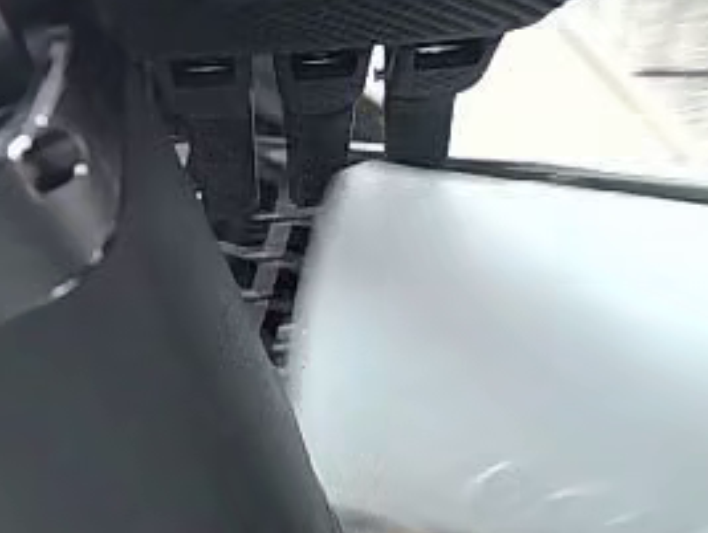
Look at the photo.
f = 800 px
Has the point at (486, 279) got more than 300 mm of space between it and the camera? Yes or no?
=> no
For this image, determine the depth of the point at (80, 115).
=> The camera is separated from the point at (80, 115) by 53 mm.
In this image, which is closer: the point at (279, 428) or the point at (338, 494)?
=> Of the point at (279, 428) and the point at (338, 494), the one in front from the camera's view is the point at (279, 428).
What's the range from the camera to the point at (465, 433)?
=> The depth of the point at (465, 433) is 132 mm.
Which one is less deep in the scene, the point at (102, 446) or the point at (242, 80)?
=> Of the point at (102, 446) and the point at (242, 80), nearest the camera position is the point at (102, 446).
